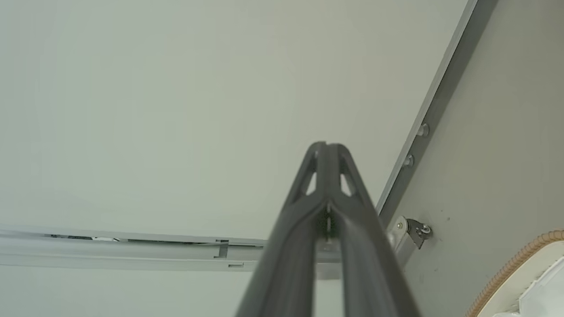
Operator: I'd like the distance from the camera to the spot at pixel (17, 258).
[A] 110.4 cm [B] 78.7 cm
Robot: [B]
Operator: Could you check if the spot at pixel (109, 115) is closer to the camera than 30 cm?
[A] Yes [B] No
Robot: [B]
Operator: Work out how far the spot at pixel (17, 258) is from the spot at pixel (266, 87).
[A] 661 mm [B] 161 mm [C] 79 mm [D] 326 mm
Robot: [A]
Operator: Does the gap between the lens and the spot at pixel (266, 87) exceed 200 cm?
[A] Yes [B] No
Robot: [B]
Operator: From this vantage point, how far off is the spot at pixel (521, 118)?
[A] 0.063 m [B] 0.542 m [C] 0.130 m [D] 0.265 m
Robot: [B]
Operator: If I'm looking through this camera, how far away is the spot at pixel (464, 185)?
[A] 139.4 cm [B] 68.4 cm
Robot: [B]
